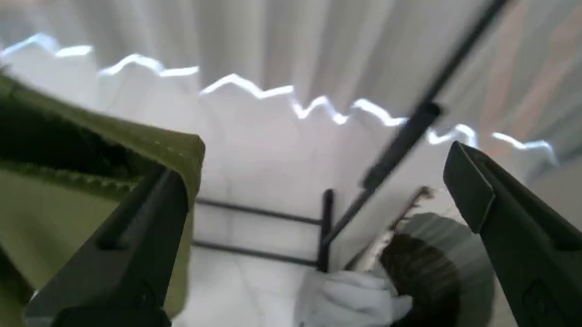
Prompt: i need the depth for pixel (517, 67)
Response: 1.07 meters

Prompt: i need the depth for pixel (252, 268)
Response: 1.01 meters

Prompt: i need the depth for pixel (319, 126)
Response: 1.33 meters

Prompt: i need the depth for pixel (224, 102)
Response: 1.32 meters

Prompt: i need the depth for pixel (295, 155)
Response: 1.24 meters

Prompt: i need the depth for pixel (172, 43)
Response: 1.24 meters

